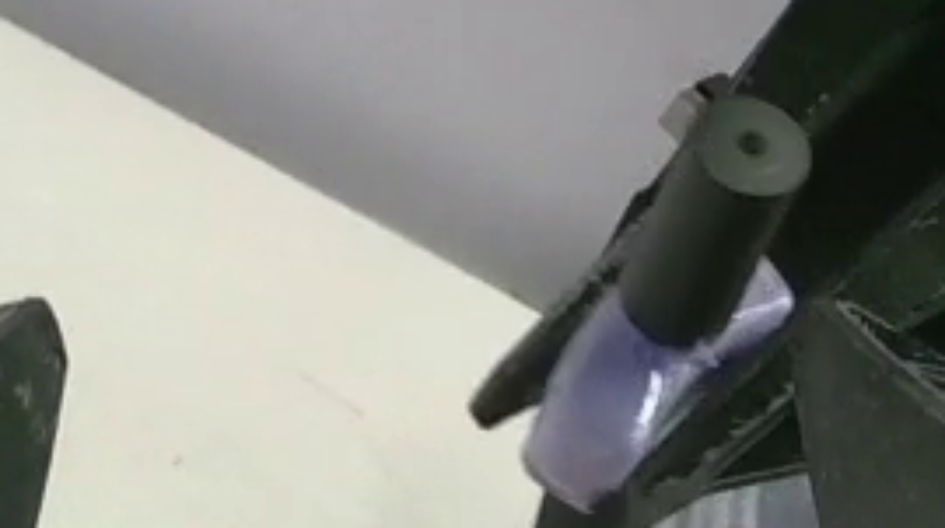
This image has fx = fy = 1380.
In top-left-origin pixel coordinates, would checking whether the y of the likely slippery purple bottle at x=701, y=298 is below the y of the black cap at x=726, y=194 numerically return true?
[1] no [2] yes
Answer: [1] no
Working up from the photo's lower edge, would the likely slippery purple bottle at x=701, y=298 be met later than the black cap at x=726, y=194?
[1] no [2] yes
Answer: [1] no
